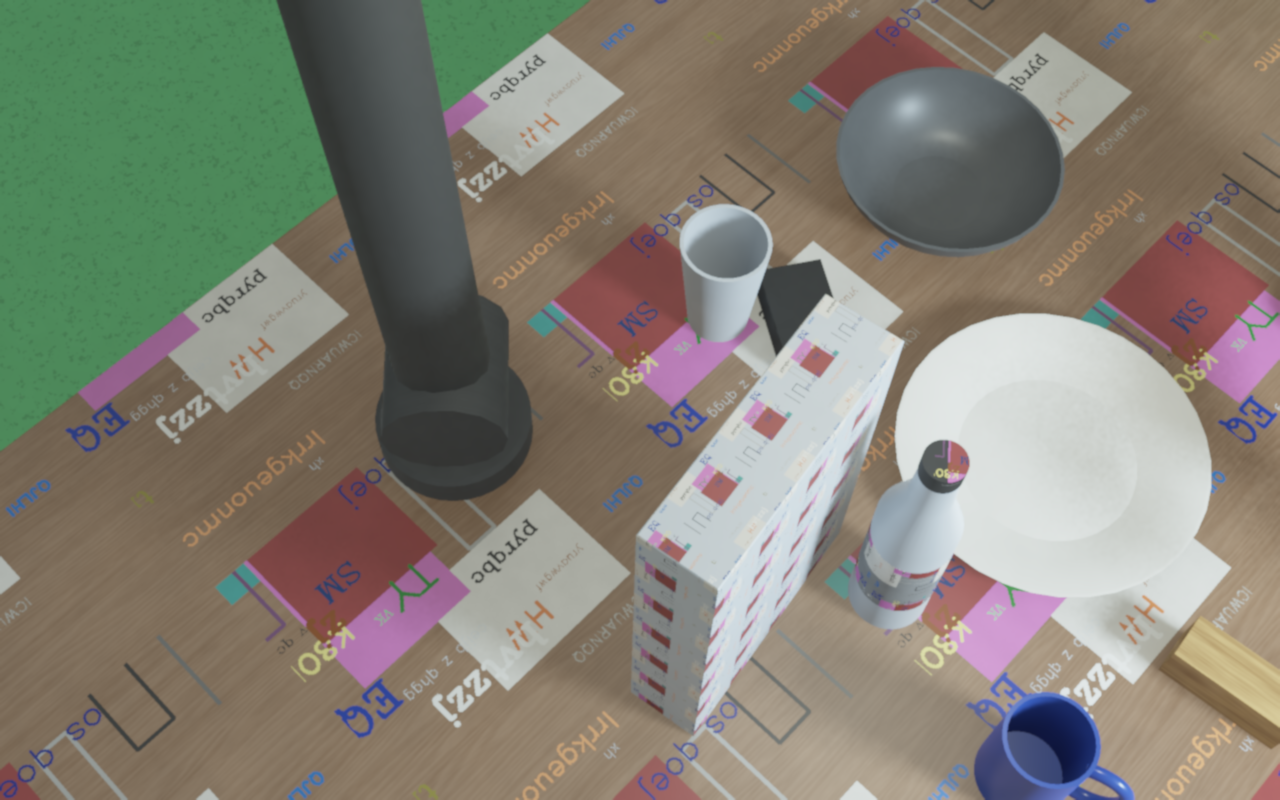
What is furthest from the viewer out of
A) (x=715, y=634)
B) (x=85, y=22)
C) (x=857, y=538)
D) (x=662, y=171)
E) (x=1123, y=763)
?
(x=85, y=22)

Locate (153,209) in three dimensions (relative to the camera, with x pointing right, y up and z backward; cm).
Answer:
(-72.3, 28.3, -227.1)

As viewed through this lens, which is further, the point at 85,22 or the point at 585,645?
the point at 85,22

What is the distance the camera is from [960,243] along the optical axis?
1296 mm

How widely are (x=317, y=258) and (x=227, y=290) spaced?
0.079 metres

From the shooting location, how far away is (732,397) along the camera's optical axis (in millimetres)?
1234

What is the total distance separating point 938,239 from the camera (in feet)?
4.271

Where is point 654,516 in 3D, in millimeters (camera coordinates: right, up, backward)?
(8, -66, -861)

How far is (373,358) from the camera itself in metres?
1.246

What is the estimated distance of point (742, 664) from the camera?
1.116 meters

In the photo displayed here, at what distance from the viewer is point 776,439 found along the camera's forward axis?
88.5 centimetres

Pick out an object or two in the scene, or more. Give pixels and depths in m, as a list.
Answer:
- bowl [949, 161]: 1.342 m
- box [755, 512]: 0.863 m

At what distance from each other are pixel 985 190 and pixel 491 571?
544mm

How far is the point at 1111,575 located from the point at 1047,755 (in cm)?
14.7

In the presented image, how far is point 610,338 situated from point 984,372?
306mm

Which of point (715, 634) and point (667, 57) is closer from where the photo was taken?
point (715, 634)

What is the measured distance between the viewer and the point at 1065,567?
115.7cm

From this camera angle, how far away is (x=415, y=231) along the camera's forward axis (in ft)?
2.966
